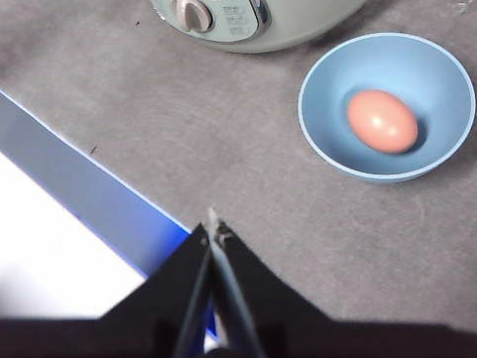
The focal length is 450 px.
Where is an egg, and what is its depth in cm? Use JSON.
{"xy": [382, 122], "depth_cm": 34.1}
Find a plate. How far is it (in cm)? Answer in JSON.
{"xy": [324, 88], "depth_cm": 36.6}
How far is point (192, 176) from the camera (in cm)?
40.8
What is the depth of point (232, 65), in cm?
44.5
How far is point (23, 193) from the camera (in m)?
0.464
